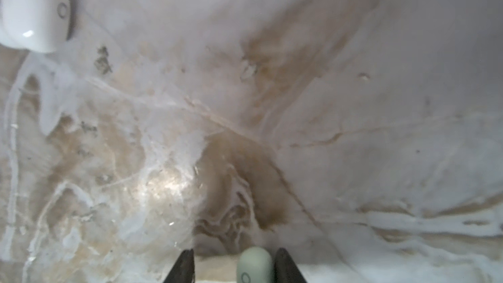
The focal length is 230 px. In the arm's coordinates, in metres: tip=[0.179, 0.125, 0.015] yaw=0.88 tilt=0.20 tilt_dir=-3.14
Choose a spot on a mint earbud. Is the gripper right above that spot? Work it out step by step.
Mint earbud: pixel (255, 279)
Going straight down, the gripper lands at: (232, 259)
Error right in the picture ~ 0.010 m
Error up in the picture ~ -0.002 m
Picture right, in the arm's axes = (cos(yaw), sin(yaw)) = (cos(0.88), sin(0.88)) = (0.637, 0.771)
Picture up, in the arm's axes = (-sin(yaw), cos(yaw)) = (-0.771, 0.637)
Move = error right * picture right + error up * picture up = 0.010 * (0.637, 0.771) + (-0.002) * (-0.771, 0.637) = (0.008, 0.006) m
New position = tip + move = (0.179, 0.125) + (0.008, 0.006) = (0.187, 0.131) m
Distance to move = sqrt(0.008**2 + 0.006**2) = 0.010 m
Lined up (within 0.02 m)? 0.010 < 0.02, so yes
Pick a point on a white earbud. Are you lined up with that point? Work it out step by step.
White earbud: pixel (32, 9)
Going straight down, the gripper lands at: (232, 259)
Error right in the picture ~ -0.055 m
Error up in the picture ~ 0.088 m
Picture right, in the arm's axes = (cos(yaw), sin(yaw)) = (cos(0.88), sin(0.88)) = (0.637, 0.771)
Picture up, in the arm's axes = (-sin(yaw), cos(yaw)) = (-0.771, 0.637)
Move = error right * picture right + error up * picture up = -0.055 * (0.637, 0.771) + 0.088 * (-0.771, 0.637) = (-0.103, 0.014) m
New position = tip + move = (0.179, 0.125) + (-0.103, 0.014) = (0.076, 0.139) m
Distance to move = sqrt((-0.103)**2 + 0.014**2) = 0.104 m
Lined up (within 0.02 m)? 0.104 >= 0.02, so no
